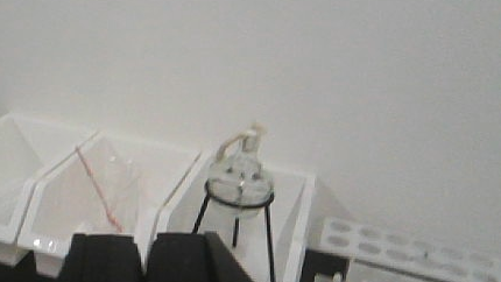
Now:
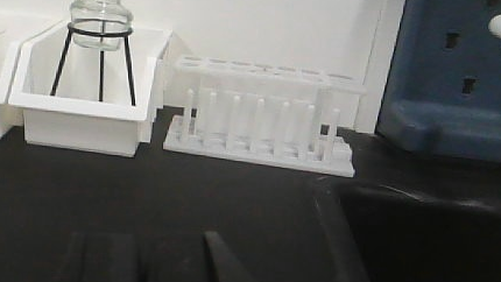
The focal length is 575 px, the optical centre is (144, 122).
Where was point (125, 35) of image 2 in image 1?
[265, 205]
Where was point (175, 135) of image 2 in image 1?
out of view
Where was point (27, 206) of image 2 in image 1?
out of view
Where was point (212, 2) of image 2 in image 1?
[364, 152]
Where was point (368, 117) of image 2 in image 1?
out of view
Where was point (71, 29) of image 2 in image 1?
[210, 193]
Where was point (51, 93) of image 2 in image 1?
hidden
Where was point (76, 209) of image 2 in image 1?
out of view
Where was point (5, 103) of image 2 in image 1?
hidden
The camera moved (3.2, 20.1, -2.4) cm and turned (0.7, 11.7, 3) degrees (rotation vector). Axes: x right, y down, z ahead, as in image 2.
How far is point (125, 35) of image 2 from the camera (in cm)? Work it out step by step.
Same point in image 1: (265, 205)
Lens distortion: small
With the camera's turn undone = (265, 205) rotated by (-0.7, -11.7, -3) degrees = (150, 207)
Shift in y = 207 - 35 = 172 px
Pixels from centre = 207 - 122 = 85 px
Depth = (focal length · move down - pixels from centre · move ahead) / shift = (575 · 20.1 - 85 · (-2.4)) / 172 = (11557.5 - (-204)) / 172 = 11761.5 / 172 = 68.4 cm
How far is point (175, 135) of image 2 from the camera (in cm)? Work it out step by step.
Same point in image 1: out of view, so can't triangulate
Estimated depth ≈ 70.8 cm
